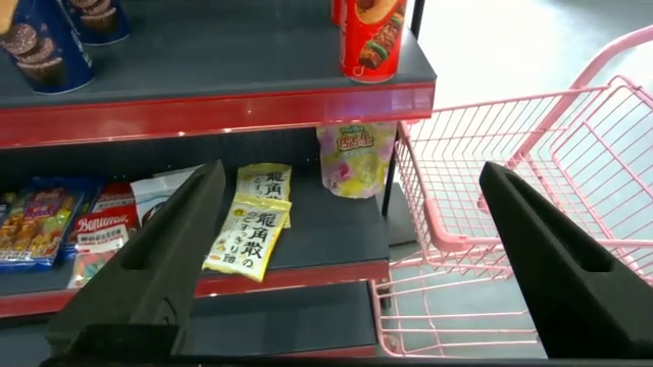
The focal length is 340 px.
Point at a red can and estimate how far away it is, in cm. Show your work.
Location: (372, 16)
Opposite edges: (341, 40), (400, 41)
Apparent span = √((400 − 341)² + (41 − 40)²) = 59 px
True span ≈ 5.8 cm
Depth = focal length × true span ÷ apparent span = 340 × 5.8 ÷ 59 = 33.4 cm
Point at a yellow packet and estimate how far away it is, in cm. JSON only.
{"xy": [243, 245], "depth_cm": 68.1}
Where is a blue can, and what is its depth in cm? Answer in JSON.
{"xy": [42, 45], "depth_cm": 32.4}
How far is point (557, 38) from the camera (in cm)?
224.8
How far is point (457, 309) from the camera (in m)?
1.085
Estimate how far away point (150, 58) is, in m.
0.403
